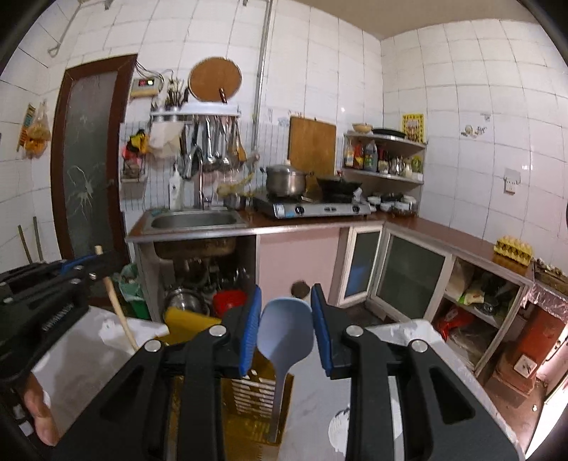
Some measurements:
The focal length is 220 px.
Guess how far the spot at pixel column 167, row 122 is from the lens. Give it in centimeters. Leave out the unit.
101.7

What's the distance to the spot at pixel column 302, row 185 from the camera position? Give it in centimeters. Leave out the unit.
125.3

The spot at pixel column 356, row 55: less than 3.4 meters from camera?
yes

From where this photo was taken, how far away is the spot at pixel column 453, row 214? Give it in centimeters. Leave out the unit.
137.1

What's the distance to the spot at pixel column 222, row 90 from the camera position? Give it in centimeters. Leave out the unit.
119.6

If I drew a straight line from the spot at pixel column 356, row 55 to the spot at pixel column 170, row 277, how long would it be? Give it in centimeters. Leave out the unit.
259.3

